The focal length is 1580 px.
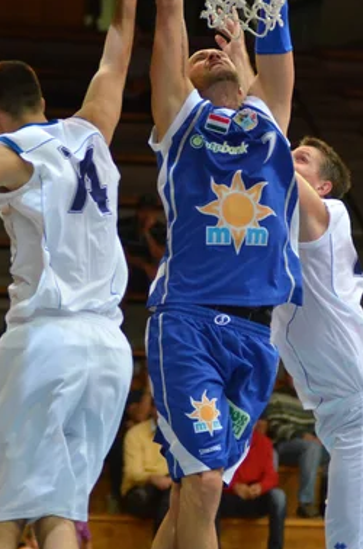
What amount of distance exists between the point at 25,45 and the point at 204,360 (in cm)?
1708

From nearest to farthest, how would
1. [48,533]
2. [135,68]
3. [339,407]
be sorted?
[48,533] < [339,407] < [135,68]

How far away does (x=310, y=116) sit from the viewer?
1826 centimetres

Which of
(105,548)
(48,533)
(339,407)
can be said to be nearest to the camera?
(48,533)

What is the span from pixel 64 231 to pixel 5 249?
10865 millimetres

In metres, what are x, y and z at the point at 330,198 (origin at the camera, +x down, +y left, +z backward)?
(-0.38, -0.74, -7.88)

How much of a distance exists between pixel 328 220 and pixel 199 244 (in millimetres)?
917

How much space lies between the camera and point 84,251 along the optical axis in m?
6.30

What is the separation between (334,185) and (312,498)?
595 cm

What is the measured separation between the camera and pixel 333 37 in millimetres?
23864

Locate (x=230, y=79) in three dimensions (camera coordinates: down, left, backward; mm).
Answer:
(-850, -212, -6851)

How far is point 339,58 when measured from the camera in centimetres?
2297

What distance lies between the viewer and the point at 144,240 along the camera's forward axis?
15.6 metres

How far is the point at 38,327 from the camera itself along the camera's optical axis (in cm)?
618

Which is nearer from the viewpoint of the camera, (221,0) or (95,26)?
(221,0)

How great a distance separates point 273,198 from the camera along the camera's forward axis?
6.54 meters

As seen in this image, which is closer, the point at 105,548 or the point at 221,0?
the point at 221,0

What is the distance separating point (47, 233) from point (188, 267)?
0.61m

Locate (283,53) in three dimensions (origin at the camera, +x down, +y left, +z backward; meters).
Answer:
(-0.97, -0.45, -6.86)

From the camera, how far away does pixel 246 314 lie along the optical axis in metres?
6.40

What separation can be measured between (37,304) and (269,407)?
7.50 m

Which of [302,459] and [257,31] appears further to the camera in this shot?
[302,459]

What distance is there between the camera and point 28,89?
641 centimetres
